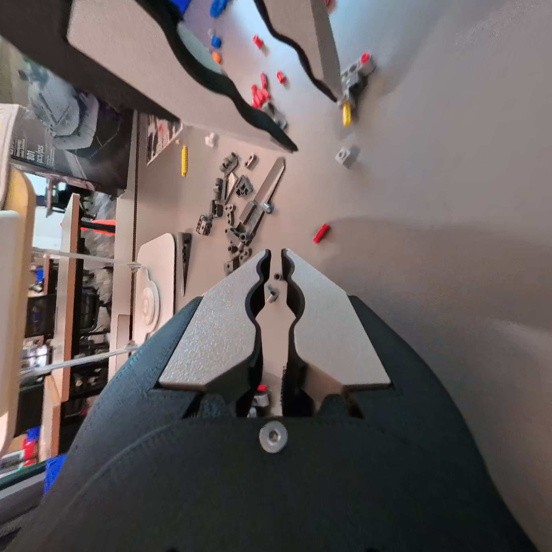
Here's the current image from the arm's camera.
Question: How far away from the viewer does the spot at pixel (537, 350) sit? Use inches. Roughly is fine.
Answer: approximately 4 inches

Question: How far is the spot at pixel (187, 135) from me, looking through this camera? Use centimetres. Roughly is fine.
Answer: approximately 34 centimetres

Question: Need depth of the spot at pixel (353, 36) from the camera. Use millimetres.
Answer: approximately 161 millimetres

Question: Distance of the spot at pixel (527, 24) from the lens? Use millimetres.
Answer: approximately 102 millimetres

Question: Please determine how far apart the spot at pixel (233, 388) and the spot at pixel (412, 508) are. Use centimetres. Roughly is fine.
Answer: approximately 5 centimetres

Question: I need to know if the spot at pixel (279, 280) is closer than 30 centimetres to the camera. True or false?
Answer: true

